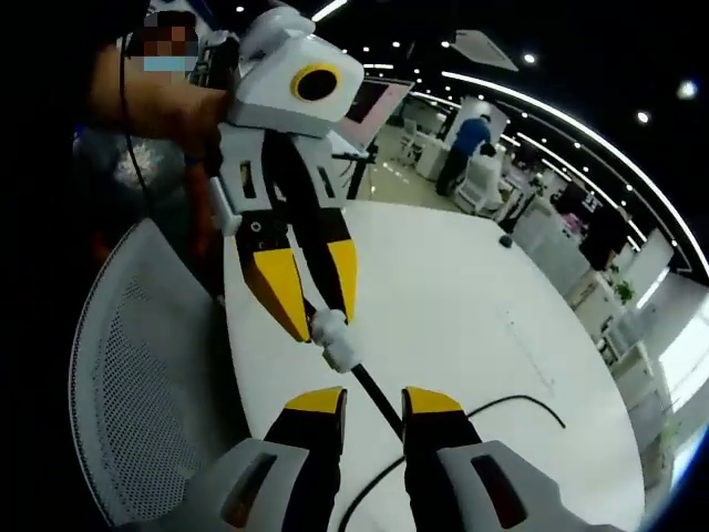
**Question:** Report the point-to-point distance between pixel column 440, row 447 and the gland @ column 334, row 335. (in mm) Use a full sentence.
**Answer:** The actual distance between pixel column 440, row 447 and the gland @ column 334, row 335 is close to 74mm.

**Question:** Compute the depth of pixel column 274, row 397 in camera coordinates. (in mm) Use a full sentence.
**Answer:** Pixel column 274, row 397 has a depth from the camera of 241mm.

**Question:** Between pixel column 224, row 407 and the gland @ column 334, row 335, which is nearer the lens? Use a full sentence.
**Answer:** The nearer to the camera, of the gland @ column 334, row 335 and pixel column 224, row 407, is the gland @ column 334, row 335.

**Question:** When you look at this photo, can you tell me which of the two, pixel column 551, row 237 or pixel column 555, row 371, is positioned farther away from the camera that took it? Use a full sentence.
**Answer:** Between pixel column 555, row 371 and pixel column 551, row 237, the one that lies farther from the camera is pixel column 551, row 237.

